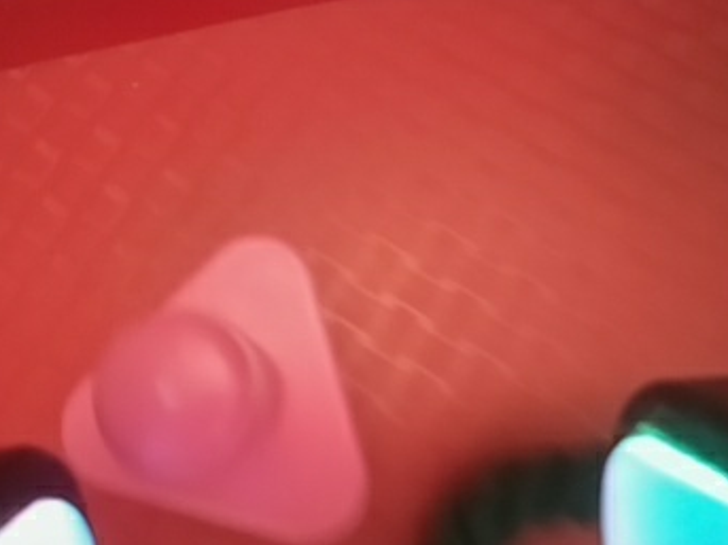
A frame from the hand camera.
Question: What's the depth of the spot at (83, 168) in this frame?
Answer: About 133 millimeters from the camera.

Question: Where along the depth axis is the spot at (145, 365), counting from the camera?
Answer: That's 124 millimeters.

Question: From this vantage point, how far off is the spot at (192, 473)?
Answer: It's 122 millimeters away.

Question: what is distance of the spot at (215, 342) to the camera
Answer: About 125 millimeters from the camera.

